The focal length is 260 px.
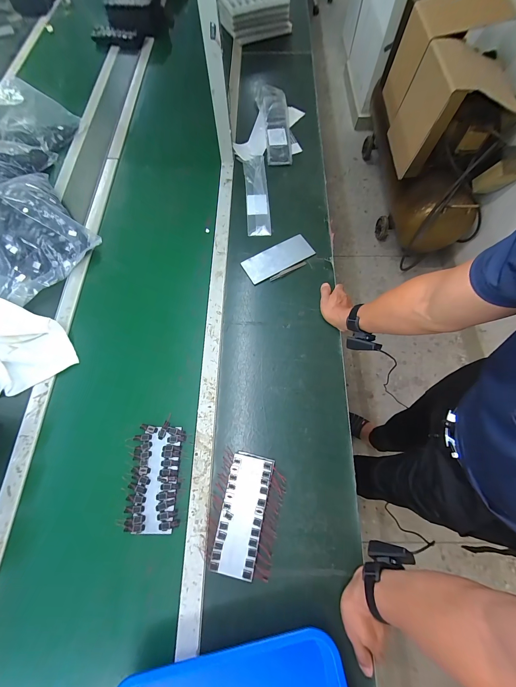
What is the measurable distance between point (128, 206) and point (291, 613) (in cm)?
108.2

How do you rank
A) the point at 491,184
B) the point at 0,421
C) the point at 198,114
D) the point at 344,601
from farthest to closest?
the point at 491,184, the point at 198,114, the point at 0,421, the point at 344,601

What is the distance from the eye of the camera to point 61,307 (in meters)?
0.672

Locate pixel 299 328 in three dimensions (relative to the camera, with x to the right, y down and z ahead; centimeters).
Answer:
(10.7, -3.8, 65.4)

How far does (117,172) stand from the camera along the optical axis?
2.698 ft

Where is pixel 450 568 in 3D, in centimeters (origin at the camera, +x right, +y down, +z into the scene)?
(78.7, 92.2, 105.3)

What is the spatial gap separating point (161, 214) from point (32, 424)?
0.659 m

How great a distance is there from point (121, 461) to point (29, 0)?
181.0 cm

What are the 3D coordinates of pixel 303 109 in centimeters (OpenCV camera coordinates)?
(17.2, -88.9, 97.8)

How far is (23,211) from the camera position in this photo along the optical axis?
26.22 inches

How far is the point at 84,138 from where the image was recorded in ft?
2.815

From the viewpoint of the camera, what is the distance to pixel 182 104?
71.8cm

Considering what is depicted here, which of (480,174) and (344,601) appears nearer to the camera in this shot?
(344,601)

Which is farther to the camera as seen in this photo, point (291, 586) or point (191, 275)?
point (191, 275)

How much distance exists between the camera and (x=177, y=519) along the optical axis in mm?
510

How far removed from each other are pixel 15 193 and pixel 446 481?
4.024 ft

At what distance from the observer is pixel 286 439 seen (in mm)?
562

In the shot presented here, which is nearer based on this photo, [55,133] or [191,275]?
[191,275]

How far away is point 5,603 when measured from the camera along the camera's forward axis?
0.547 metres

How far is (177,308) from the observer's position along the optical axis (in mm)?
686

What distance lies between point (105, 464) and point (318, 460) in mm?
450

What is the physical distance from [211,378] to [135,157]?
763 mm

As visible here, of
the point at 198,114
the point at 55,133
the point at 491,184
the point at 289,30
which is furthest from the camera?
the point at 491,184
